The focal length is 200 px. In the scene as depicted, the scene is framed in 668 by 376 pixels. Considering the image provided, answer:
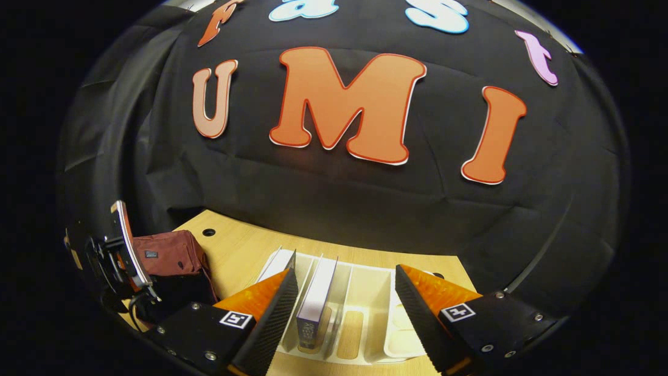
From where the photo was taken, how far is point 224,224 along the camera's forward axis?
69.0cm

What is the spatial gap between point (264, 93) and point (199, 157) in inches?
15.50

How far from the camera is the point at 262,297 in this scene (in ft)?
0.32

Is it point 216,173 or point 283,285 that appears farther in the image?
point 216,173

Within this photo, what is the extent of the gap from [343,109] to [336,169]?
0.17 meters

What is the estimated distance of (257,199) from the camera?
629 millimetres

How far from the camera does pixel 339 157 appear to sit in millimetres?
477

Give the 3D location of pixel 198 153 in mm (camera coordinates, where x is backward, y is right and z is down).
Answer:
(-600, -509, -146)

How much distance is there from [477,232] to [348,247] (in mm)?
450

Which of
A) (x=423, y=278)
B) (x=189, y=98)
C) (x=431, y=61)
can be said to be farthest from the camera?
(x=189, y=98)

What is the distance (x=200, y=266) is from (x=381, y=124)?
0.58 metres

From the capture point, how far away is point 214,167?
0.61m

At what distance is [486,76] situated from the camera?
296 mm

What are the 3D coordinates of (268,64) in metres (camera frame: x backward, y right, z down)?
(-0.404, -0.177, -0.372)

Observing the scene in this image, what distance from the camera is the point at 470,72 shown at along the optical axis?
305mm

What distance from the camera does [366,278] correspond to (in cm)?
35.7

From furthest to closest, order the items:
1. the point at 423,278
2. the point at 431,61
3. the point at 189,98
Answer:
1. the point at 189,98
2. the point at 431,61
3. the point at 423,278

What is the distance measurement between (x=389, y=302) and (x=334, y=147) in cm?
39.6

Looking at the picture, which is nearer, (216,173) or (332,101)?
(332,101)

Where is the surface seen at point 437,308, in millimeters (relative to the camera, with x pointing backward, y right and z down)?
(-73, 53, 71)

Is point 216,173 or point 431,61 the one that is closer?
point 431,61

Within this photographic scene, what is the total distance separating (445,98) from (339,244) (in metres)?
0.59

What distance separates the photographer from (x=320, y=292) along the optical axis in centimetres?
21.9
